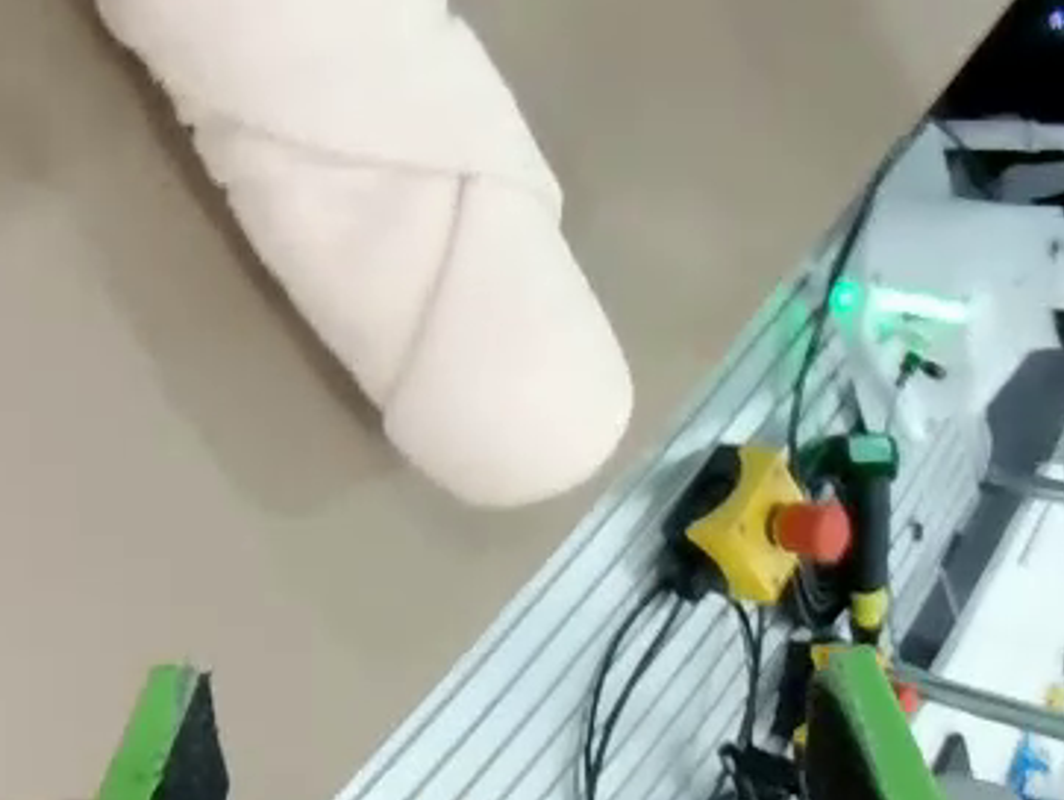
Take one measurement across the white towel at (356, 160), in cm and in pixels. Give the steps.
Actual span ≈ 8.0 cm
Opposite edges: (244, 229), (498, 76)
Apparent span = √((498 − 244)² + (229 − 76)²) = 297 px
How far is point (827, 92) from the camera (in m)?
0.507
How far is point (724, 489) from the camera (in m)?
0.692
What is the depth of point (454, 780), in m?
0.588
